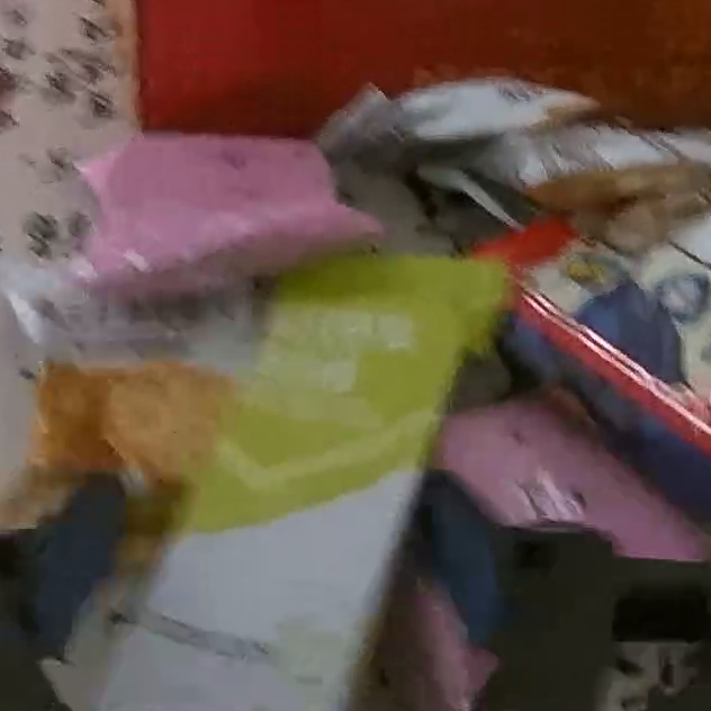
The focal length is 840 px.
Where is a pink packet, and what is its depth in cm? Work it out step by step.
Location: (253, 221)
Endpoints: (99, 215), (369, 215)
Apparent span = 369 - 99 = 270 px
True span: about 6.7 cm
Distance from the camera = focal length * true span / apparent span = 840 * 6.7 / 270 = 20.8 cm
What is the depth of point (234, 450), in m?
0.15
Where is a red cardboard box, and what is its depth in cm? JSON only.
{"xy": [228, 12], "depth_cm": 23.0}
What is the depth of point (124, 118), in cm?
28.6
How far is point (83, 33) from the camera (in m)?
0.33
